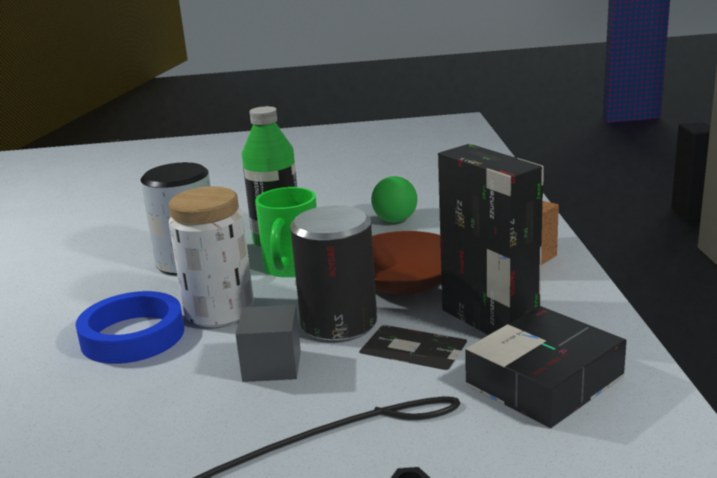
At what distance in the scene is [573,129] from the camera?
11.904 feet

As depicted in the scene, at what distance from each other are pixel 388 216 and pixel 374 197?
0.093 ft

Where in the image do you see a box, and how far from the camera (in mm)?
(545, 364), 658 mm

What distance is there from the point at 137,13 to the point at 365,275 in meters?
4.570

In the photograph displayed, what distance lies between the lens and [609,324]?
78.0 centimetres

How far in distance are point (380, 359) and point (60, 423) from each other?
0.274 m

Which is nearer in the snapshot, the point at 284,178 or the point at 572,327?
the point at 572,327

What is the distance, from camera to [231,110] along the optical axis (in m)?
4.316

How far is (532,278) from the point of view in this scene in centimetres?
74.5

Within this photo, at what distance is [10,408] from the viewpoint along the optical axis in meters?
0.716

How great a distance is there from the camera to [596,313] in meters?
0.800

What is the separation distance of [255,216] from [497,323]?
0.348 metres

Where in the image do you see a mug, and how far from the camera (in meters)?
(280, 226), 0.871 meters

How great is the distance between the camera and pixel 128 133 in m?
4.037

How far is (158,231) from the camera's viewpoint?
919mm

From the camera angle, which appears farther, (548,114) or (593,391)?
(548,114)

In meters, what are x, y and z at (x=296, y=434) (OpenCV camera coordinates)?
(-0.049, 0.152, 0.657)

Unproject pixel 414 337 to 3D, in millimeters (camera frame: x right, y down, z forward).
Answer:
(51, 91, 779)

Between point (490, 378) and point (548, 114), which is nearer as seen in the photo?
point (490, 378)
